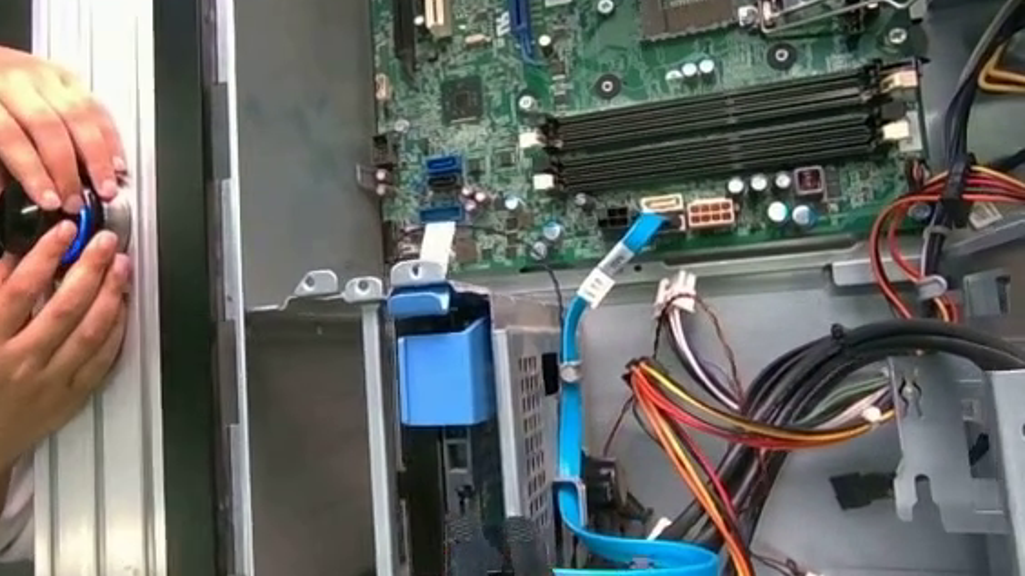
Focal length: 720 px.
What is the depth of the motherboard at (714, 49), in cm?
33.1
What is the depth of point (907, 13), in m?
0.29
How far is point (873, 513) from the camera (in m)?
0.30
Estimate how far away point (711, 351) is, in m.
0.32
